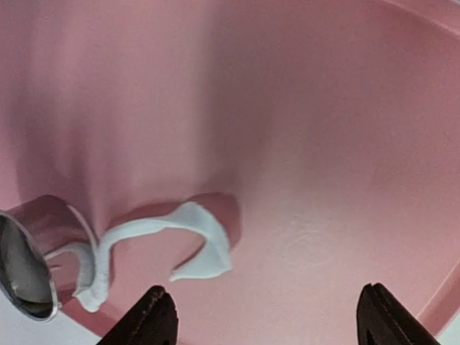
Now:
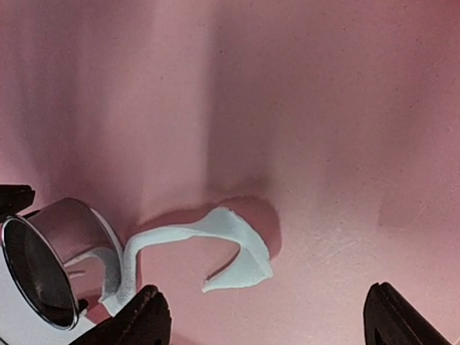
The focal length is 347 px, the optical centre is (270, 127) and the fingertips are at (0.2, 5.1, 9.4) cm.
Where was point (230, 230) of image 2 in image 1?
[197, 223]
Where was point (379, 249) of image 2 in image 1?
[330, 241]
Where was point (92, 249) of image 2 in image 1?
[69, 244]
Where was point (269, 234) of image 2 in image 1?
[231, 227]
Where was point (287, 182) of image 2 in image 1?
[250, 180]
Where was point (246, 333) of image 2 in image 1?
[210, 322]
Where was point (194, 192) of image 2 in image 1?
[166, 187]
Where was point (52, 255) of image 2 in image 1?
[31, 251]
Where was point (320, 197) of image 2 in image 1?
[279, 194]
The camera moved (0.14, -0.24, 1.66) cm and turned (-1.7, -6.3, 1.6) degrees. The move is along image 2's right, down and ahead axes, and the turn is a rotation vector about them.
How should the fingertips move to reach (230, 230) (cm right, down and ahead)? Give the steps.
In image 1: (197, 223)
Lens distortion: too large to triangulate
Depth by eye ≈ 12.7 cm
Right of the camera = (x - centre x) × depth / focal length = (230 - 270) × 12.7 / 347 = -1.5 cm
Down from the camera = (y - centre y) × depth / focal length = (230 - 127) × 12.7 / 347 = 3.8 cm
Offset = (right, down, depth) - fingertips = (-1.5, 3.8, 12.7) - (0.2, 5.1, 9.4) = (-1.7, -1.3, 3.3) cm
Between the fingers? no
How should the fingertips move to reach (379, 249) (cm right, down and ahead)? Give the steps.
In image 1: (330, 241)
Lens distortion: too large to triangulate
Depth by eye ≈ 11.8 cm
Right of the camera ≈ 4.0 cm
Down from the camera ≈ 4.5 cm
Offset = (right, down, depth) - fingertips = (4.0, 4.5, 11.8) - (0.2, 5.1, 9.4) = (3.8, -0.6, 2.4) cm
Between the fingers? no
